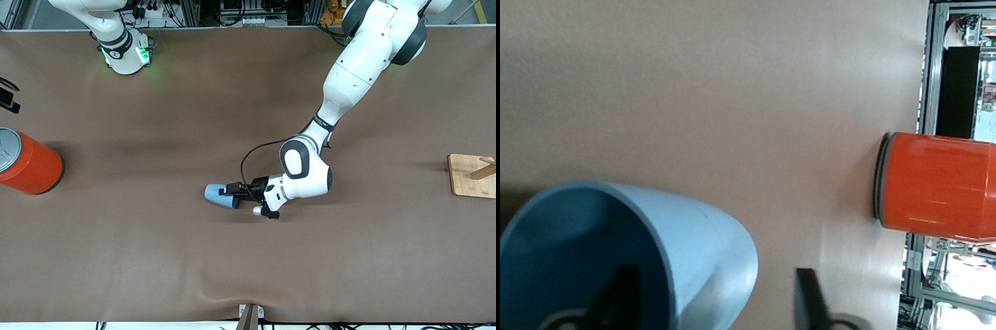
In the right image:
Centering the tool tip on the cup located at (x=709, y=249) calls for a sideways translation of 3 mm to the left.
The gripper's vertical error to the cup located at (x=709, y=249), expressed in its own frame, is 23 mm up.
